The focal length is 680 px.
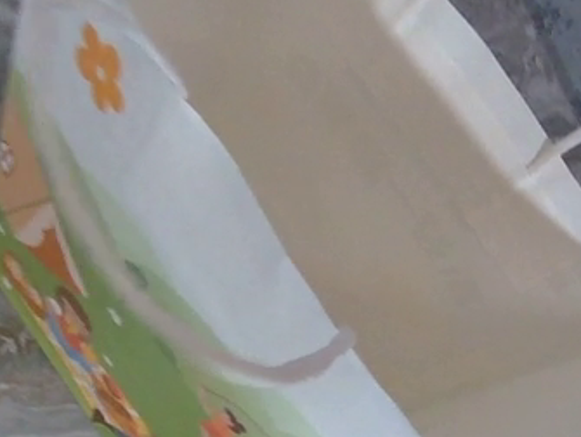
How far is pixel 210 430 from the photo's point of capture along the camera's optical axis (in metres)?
0.258

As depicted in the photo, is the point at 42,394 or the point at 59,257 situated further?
the point at 42,394

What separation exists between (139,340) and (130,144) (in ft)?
0.325

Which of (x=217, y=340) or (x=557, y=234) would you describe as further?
(x=557, y=234)

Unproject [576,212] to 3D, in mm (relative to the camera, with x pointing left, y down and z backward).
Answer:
(-103, -2, -240)

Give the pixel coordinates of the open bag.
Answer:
(424, 247)

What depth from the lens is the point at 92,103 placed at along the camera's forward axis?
0.668ft

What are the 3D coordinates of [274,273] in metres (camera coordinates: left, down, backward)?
(0.004, 0.014, -0.173)

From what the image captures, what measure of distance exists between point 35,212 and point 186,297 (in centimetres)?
10.8

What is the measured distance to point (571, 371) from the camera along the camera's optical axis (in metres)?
0.222

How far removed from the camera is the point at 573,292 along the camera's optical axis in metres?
0.243

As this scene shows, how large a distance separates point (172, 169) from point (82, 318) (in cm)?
14.8

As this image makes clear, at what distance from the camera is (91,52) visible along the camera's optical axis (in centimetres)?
19.2

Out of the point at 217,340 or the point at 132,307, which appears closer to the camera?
the point at 217,340

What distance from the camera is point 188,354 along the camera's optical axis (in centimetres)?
23.7

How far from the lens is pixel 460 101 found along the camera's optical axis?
9.99 inches

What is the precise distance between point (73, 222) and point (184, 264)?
0.244ft

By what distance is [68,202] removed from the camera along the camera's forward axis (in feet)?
0.831
